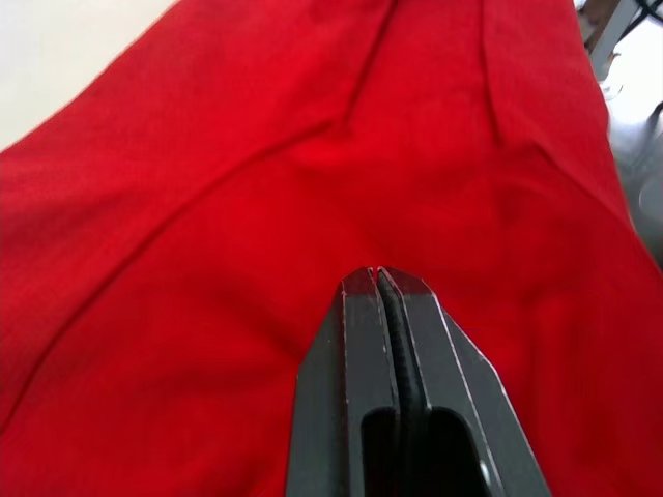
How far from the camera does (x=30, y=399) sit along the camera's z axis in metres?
0.089

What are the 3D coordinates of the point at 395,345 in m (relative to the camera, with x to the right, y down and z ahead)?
(0.010, 0.016, 0.067)

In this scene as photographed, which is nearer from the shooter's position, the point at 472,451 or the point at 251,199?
the point at 472,451

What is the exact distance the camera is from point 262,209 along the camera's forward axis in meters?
0.116

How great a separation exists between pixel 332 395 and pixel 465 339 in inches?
0.98

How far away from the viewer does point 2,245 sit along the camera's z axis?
0.344ft

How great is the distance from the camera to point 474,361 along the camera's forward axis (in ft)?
0.211

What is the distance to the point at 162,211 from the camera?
114 mm

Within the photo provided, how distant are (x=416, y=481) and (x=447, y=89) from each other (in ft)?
0.402

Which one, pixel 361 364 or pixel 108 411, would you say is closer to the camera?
pixel 361 364

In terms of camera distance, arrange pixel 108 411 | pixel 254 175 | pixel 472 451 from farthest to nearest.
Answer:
1. pixel 254 175
2. pixel 108 411
3. pixel 472 451

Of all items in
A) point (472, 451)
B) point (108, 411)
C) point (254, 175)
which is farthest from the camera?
point (254, 175)

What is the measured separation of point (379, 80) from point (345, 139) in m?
0.032

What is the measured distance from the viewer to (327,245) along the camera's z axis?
11.1 cm

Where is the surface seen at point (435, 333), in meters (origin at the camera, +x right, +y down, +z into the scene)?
(0.017, 0.014, 0.067)

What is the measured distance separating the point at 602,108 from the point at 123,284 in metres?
0.158

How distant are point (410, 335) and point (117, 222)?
0.290ft

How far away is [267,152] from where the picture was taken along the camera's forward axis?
12.8 centimetres

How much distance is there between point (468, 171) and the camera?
0.394ft

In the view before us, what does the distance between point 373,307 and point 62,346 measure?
76 millimetres

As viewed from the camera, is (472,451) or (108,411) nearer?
(472,451)

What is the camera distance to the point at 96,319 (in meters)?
0.099

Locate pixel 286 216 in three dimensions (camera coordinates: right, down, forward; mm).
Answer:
(-13, -9, 116)
